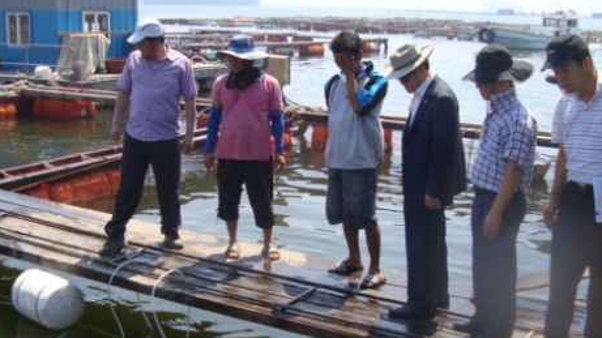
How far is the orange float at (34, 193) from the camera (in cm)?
1014.1
